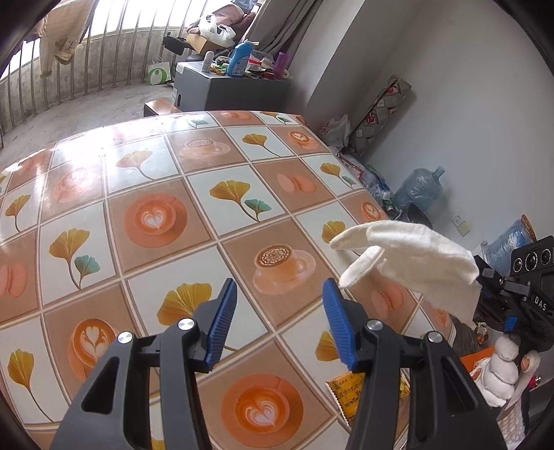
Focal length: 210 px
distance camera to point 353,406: 12.6 centimeters
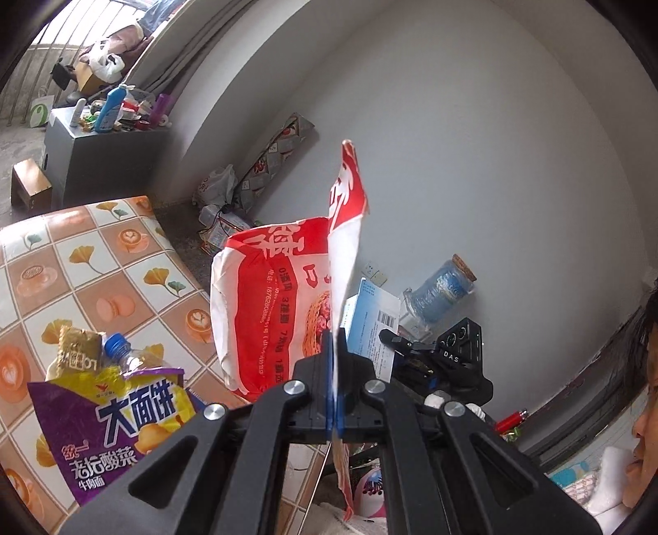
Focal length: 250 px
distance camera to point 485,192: 132.2 centimeters
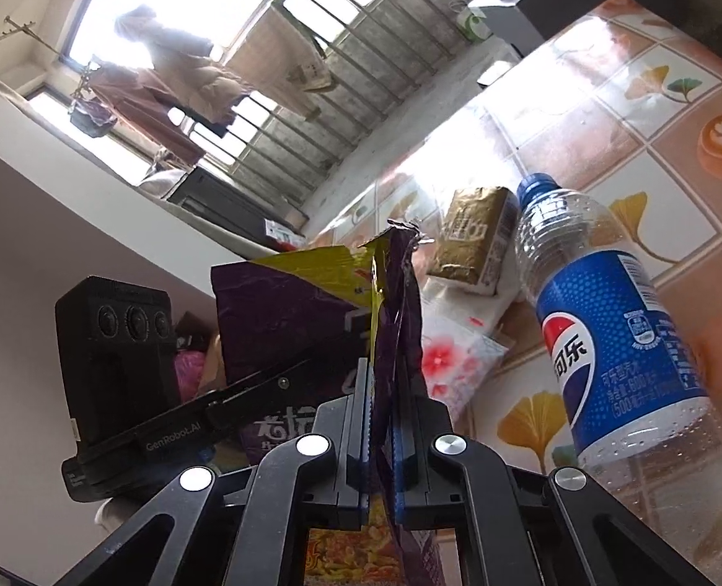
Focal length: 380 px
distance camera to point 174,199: 167.6 centimeters
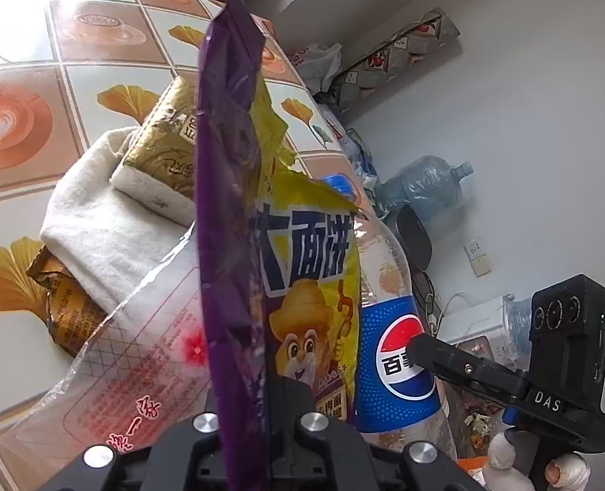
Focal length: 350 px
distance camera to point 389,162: 162.0 centimeters
